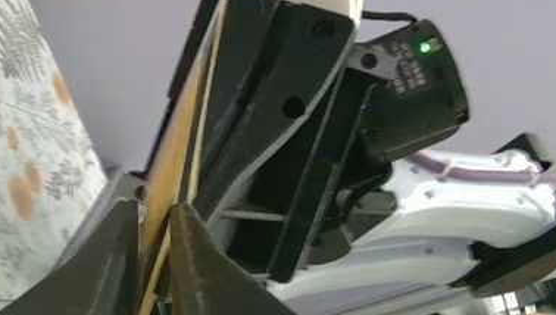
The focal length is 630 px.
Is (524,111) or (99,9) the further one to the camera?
(524,111)

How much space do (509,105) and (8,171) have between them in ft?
1.929

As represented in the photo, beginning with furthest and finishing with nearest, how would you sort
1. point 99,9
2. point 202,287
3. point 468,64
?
point 468,64 > point 99,9 > point 202,287

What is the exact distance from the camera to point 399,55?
31.2 centimetres

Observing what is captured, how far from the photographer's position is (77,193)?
24.18 inches

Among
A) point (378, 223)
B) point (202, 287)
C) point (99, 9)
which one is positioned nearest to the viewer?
point (202, 287)

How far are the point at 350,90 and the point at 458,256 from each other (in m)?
0.311

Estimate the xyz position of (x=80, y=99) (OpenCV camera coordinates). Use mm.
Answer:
(-249, -73, 765)

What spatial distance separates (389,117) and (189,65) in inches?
4.57

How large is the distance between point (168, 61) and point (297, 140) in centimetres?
56.0

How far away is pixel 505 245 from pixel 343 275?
12.2 centimetres

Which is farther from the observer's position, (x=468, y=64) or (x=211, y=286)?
(x=468, y=64)

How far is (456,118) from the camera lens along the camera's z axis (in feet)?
1.053

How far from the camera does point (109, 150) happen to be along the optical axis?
0.794m

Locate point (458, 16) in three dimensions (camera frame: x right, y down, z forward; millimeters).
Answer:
(201, -162, 765)

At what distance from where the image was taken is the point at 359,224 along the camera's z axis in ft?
1.297

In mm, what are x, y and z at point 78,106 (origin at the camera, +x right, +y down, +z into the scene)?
(-252, -64, 768)

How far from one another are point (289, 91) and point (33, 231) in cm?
34.8

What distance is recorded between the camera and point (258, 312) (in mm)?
84

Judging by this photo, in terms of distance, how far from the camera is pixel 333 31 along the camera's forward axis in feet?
0.765

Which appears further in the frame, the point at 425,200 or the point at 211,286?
the point at 425,200

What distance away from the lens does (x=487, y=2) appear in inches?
30.07

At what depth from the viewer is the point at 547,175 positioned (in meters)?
0.507
